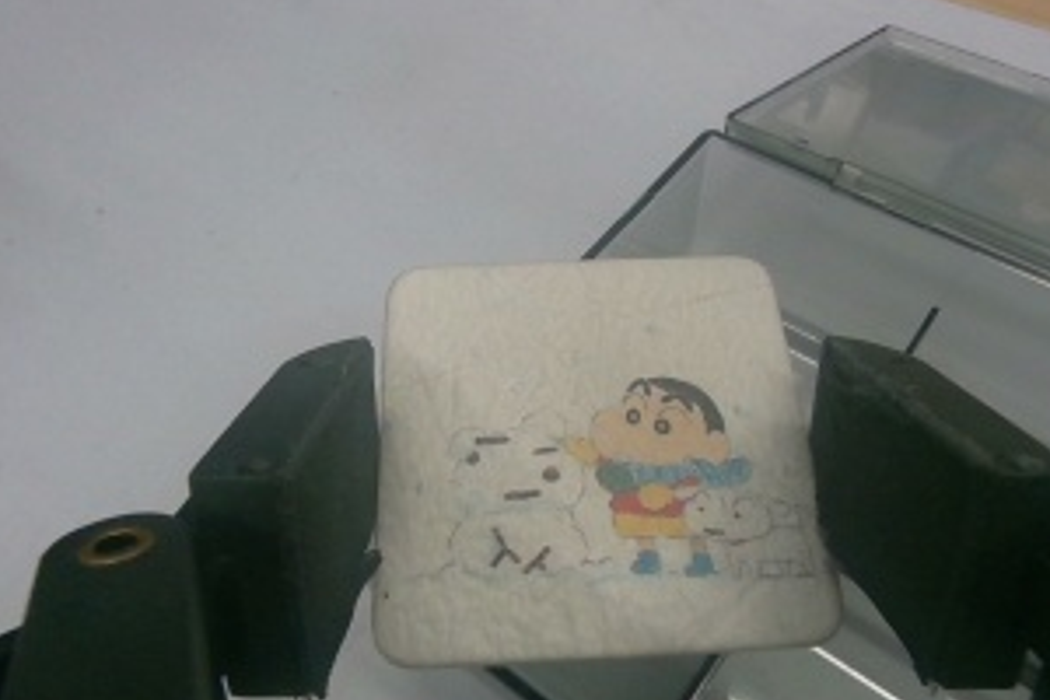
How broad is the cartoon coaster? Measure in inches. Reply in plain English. A grasp on the cartoon coaster requires a jaw opening of about 2.0 inches.
